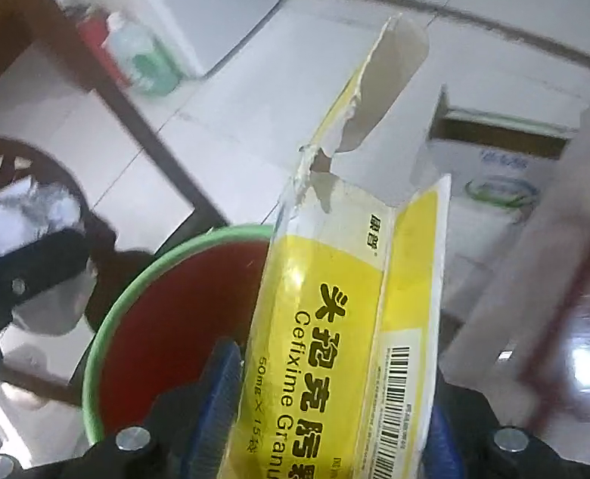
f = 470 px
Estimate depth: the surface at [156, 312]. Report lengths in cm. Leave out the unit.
39.8
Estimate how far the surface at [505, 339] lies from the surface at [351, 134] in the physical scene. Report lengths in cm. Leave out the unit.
14.0
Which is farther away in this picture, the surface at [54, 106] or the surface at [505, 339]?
surface at [54, 106]
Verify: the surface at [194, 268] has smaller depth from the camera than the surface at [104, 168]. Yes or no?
yes
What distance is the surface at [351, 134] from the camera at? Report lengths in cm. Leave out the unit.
12.2
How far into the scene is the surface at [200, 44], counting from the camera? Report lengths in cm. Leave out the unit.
146.1
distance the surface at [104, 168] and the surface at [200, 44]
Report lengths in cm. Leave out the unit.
54.2
